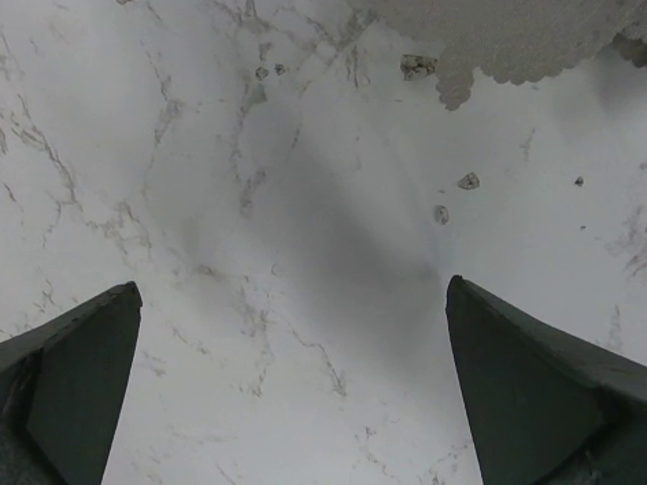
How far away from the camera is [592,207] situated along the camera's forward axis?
0.143 m

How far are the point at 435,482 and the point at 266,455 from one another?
0.062 meters

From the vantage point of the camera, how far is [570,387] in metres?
0.084

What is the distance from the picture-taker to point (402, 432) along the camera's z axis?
0.609ft

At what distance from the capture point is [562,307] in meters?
0.155

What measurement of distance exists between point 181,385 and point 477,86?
0.480ft

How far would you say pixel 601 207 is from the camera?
0.142 meters

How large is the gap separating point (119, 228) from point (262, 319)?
0.190 feet

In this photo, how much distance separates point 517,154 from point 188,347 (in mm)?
128

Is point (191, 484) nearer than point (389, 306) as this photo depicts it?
No

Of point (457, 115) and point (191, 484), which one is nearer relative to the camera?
point (457, 115)

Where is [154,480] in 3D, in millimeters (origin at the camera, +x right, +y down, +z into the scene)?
(-72, 101, 226)

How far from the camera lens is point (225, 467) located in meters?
0.213

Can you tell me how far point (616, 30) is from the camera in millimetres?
108

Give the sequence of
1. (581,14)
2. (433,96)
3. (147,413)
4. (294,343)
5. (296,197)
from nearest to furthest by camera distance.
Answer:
1. (581,14)
2. (433,96)
3. (296,197)
4. (294,343)
5. (147,413)

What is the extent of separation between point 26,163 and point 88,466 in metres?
0.114

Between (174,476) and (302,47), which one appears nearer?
(302,47)

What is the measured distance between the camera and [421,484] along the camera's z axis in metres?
0.192

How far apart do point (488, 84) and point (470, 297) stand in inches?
2.13

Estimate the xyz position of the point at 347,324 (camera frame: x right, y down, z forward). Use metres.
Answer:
(0.008, 0.026, 0.174)

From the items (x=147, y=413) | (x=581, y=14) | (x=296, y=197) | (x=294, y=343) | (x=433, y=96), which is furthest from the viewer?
(x=147, y=413)

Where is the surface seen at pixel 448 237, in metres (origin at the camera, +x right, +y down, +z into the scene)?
(0.036, -0.001, 0.155)

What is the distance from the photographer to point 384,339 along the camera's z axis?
0.173 meters
